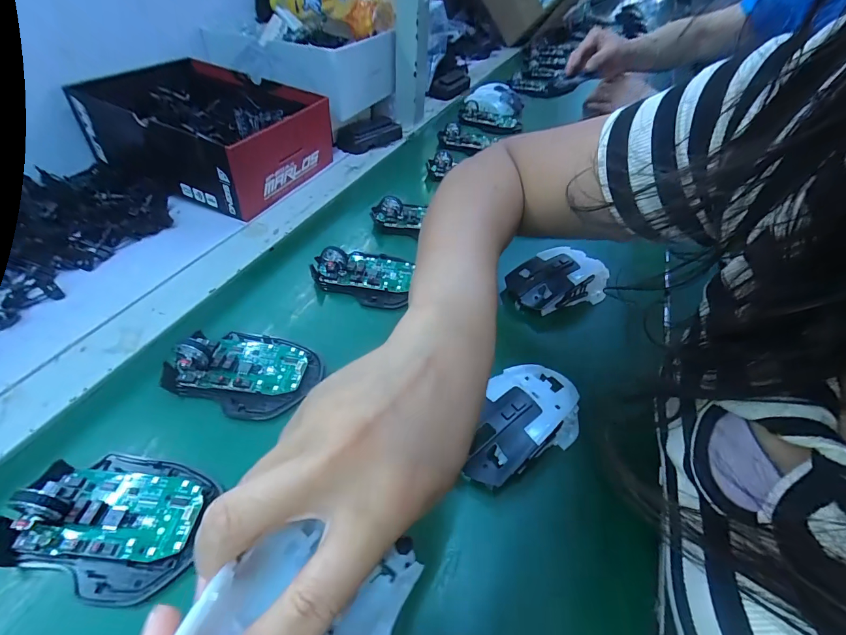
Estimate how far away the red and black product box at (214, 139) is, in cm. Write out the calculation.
Edge pixels: (62, 88), (328, 164)
True span ≈ 37.3 cm
Span in the image = √((328 - 62)² + (164 - 88)²) = 277 px
Focal length ≈ 390 px
Distance from the camera = focal length · true span / span in the image = 390 · 37.3 / 277 = 52.5 cm
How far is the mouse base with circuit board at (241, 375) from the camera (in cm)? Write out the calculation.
Edge pixels: (163, 362), (320, 381)
True span ≈ 12.4 cm
Span in the image = √((320 - 163)² + (381 - 362)²) = 158 px
Distance from the camera = focal length · true span / span in the image = 390 · 12.4 / 158 = 30.6 cm
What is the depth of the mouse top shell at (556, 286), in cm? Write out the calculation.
Edge pixels: (504, 292), (608, 269)
True span ≈ 10.4 cm
Span in the image = √((608 - 504)² + (292 - 269)²) = 107 px
Distance from the camera = focal length · true span / span in the image = 390 · 10.4 / 107 = 37.9 cm
